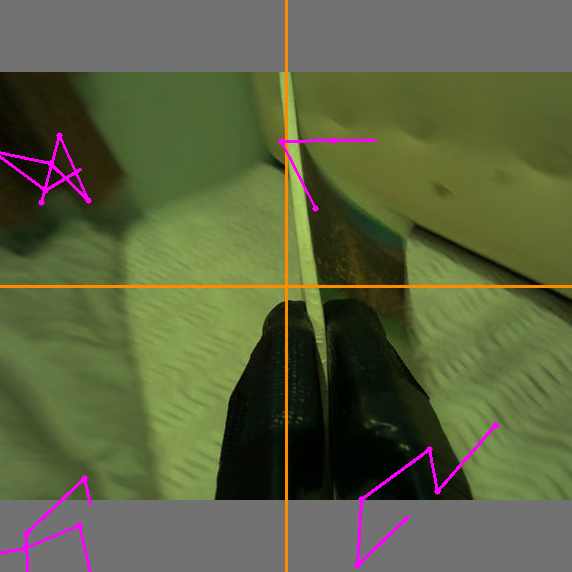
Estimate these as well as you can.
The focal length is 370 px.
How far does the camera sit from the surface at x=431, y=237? approx. 21.5 in
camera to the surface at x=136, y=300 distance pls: approx. 22.1 in
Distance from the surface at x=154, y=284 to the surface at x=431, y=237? approx. 17.3 in
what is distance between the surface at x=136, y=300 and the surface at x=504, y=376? approx. 19.8 in
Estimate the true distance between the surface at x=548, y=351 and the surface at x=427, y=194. approx. 9.4 in
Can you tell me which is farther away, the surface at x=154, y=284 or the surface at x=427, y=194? the surface at x=154, y=284
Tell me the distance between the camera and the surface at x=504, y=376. approx. 14.4 in
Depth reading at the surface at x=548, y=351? approx. 14.9 in
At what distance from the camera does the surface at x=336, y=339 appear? approx. 3.0 in
